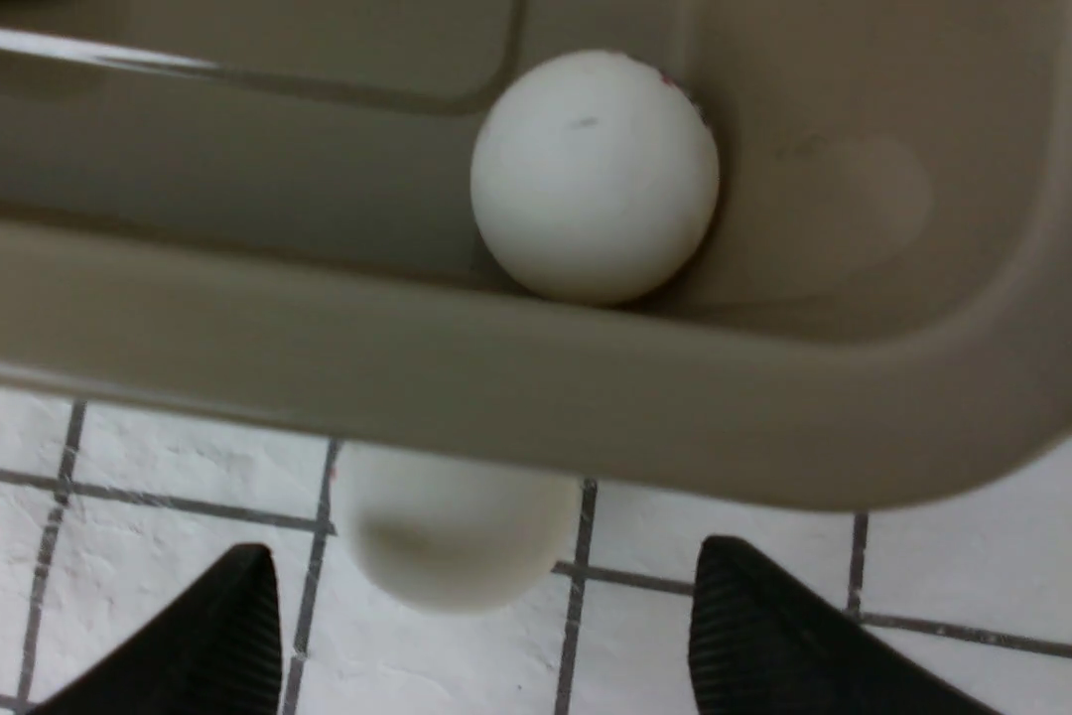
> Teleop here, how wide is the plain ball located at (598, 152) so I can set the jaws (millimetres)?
Looks like 39 mm.
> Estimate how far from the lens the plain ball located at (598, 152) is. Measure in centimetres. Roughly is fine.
The camera is 14 cm from the plain ball located at (598, 152).
